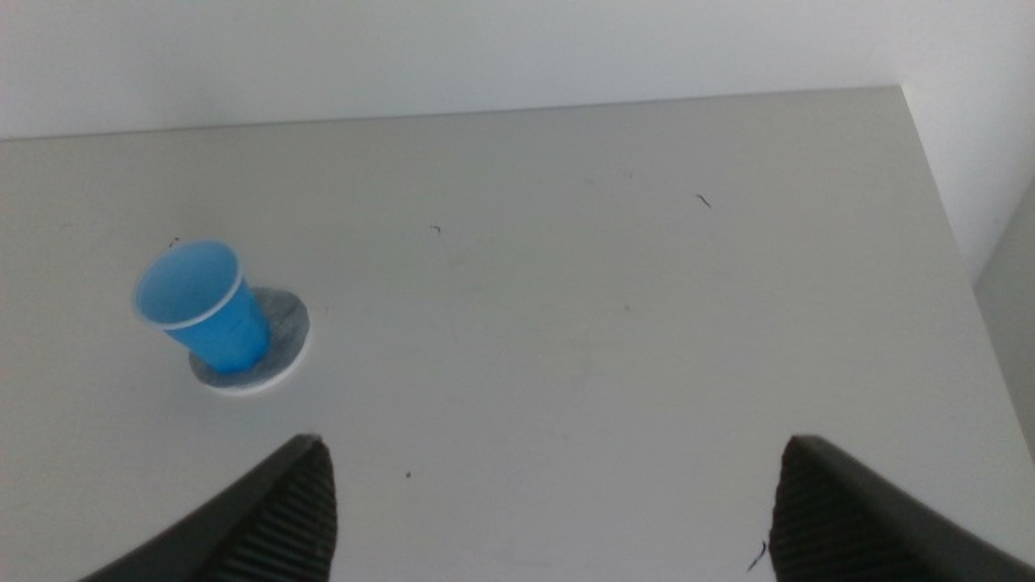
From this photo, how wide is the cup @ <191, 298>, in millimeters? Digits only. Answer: 59
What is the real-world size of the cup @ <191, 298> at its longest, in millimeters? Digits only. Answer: 90
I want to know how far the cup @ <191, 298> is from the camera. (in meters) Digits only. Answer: 0.457
